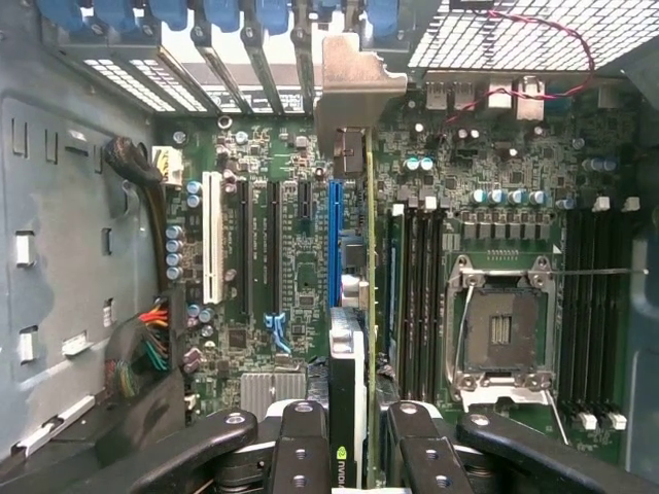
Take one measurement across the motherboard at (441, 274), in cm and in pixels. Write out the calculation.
Actual size ≈ 31.4 cm
Edges: (168, 271), (625, 277)
Size in the image = √((625 − 168)² + (277 − 271)²) = 457 px
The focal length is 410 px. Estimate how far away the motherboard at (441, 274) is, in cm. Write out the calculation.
Distance = focal length × actual size ÷ size in the image = 410 × 31.4 ÷ 457 = 28.2 cm
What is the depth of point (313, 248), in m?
0.28
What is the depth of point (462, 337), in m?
0.28
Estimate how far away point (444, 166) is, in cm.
27.5
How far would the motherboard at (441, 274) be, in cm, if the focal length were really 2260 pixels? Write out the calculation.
Distance = focal length × actual size ÷ size in the image = 2260 × 31.4 ÷ 457 = 155.3 cm
